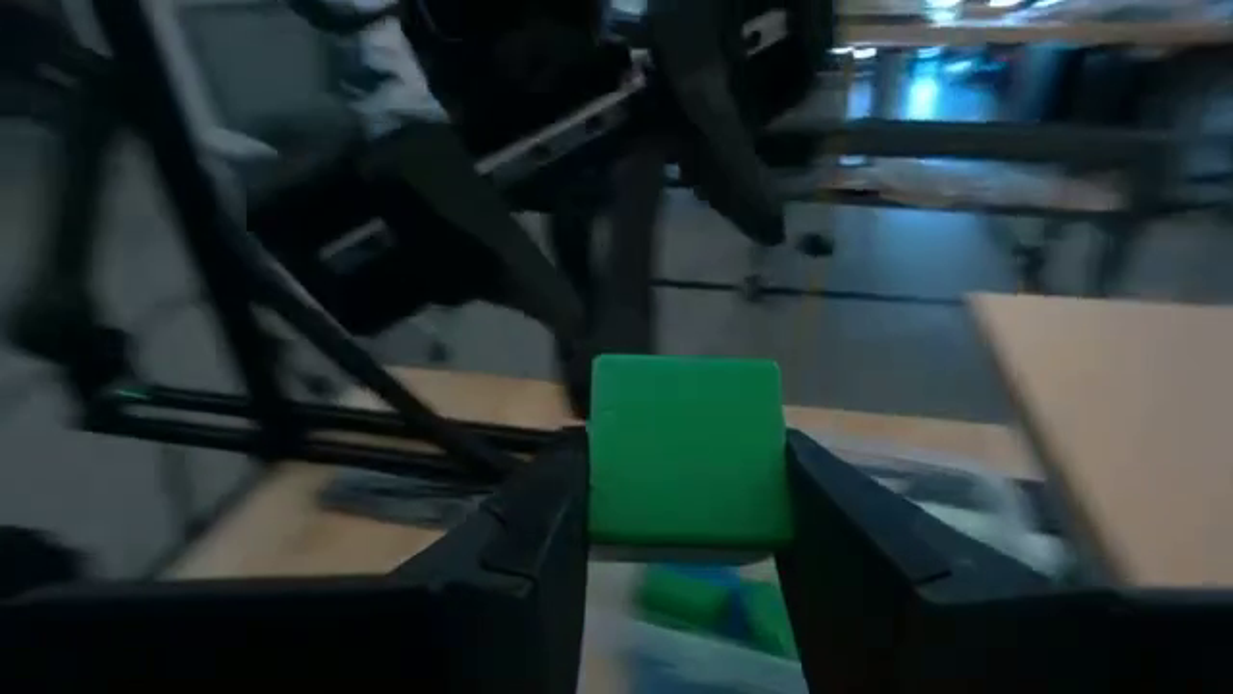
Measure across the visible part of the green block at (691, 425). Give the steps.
Physical size ≈ 2.8 cm
Edges: (688, 548), (694, 357)
Size in pixels = √((694 - 688)² + (548 - 357)²) = 191 px
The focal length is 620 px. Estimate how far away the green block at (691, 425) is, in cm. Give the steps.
Depth = focal length · physical size / size in pixels = 620 · 2.8 / 191 = 9.1 cm
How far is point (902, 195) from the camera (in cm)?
222.9
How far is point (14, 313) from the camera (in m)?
0.633
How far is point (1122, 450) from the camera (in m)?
0.634
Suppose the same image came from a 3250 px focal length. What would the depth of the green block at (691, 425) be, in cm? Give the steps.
Depth = focal length · physical size / size in pixels = 3250 · 2.8 / 191 = 47.6 cm
